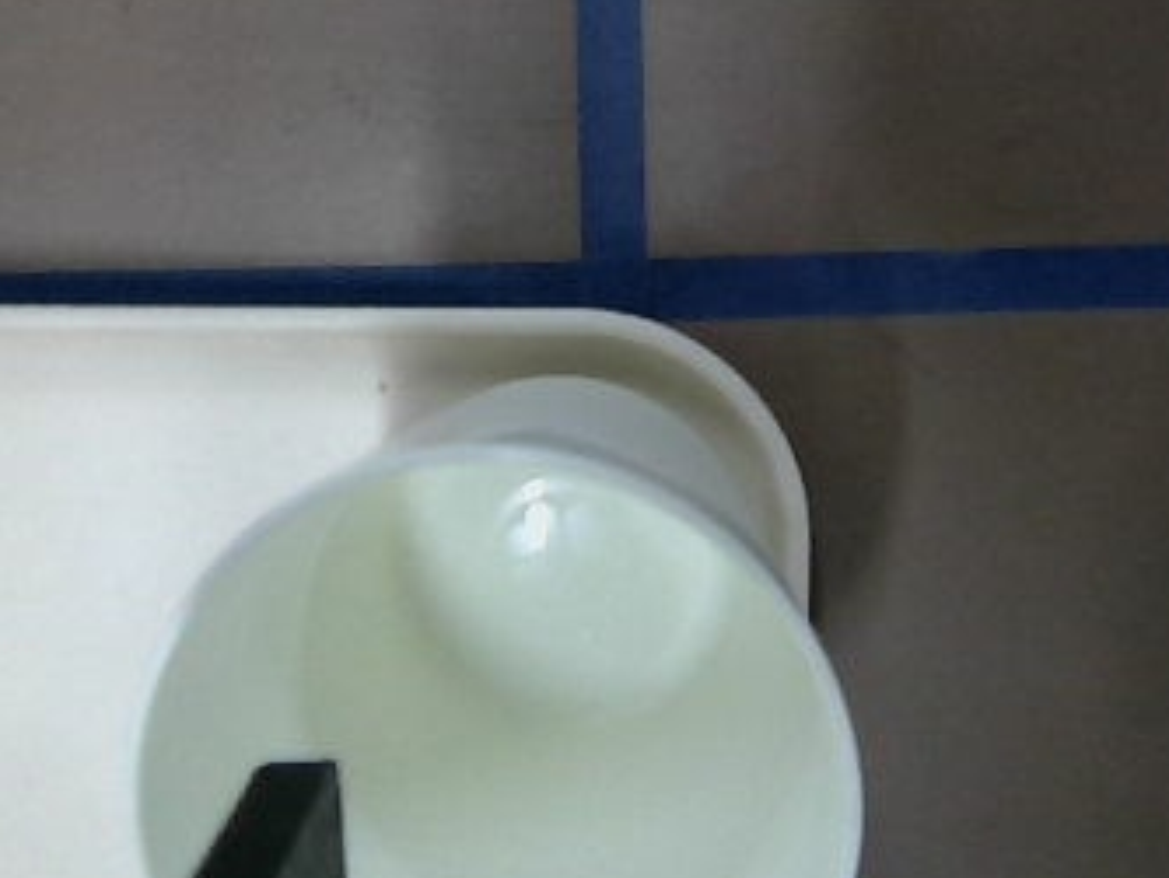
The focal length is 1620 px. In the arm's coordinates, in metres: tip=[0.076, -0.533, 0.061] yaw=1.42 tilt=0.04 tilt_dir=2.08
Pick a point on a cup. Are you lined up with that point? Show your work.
Cup: at (526, 620)
Going straight down, the gripper lands at: (805, 575)
Gap right in the picture ≈ -0.040 m
Gap up in the picture ≈ -0.006 m
Picture right, in the arm's axes = (cos(yaw), sin(yaw)) = (cos(1.42), sin(1.42)) = (0.150, 0.989)
Picture up, in the arm's axes = (-sin(yaw), cos(yaw)) = (-0.989, 0.150)
Move = gap right × picture right + gap up × picture up = -0.040 × (0.150, 0.989) + (-0.006) × (-0.989, 0.150) = (0.000, -0.040) m
Goal = tip + move = (0.076, -0.533) + (0.000, -0.040) = (0.076, -0.573) m
Distance to move = √(0.000² + (-0.040)²) = 0.040 m
Lined up (within 0.02 m)? 0.040 ≥ 0.02, so no
